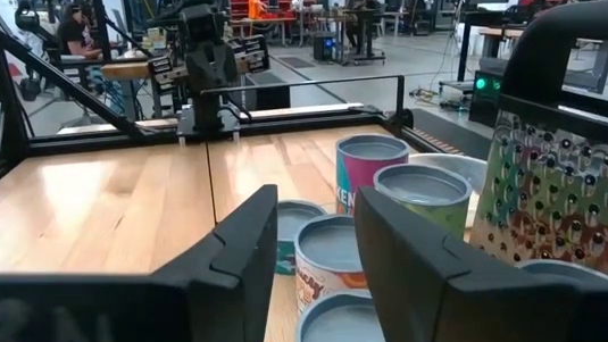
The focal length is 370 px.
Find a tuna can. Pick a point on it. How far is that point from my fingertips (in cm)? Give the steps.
Where the fingertips would meet: at (316, 205), depth ≈ 10.9 cm
Tuna can: at (432, 190), depth ≈ 25.6 cm
Forward = object depth - fingertip depth = 25.6 - 10.9 = 14.7 cm
Right of the fingertips ≈ 9.5 cm
Down from the fingertips ≈ 1.5 cm
Straight-line distance = √(forward² + right² + down²) = √(14.7² + 9.5² + 1.5²) = 17.6 cm
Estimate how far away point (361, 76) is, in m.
4.477
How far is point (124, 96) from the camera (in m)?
1.884
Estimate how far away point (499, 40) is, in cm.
332.6
